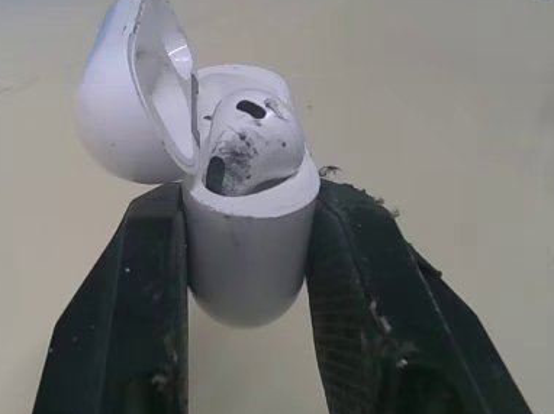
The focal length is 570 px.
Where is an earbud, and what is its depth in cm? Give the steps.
Pixel: (254, 145)
Endpoints: (206, 143), (303, 143)
Apparent size = 303 - 206 = 97 px
Physical size: about 1.3 cm
Distance from the camera = focal length * physical size / apparent size = 570 * 1.3 / 97 = 7.6 cm
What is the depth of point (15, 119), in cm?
28.0
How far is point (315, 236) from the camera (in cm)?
8.1
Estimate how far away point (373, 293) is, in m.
0.064
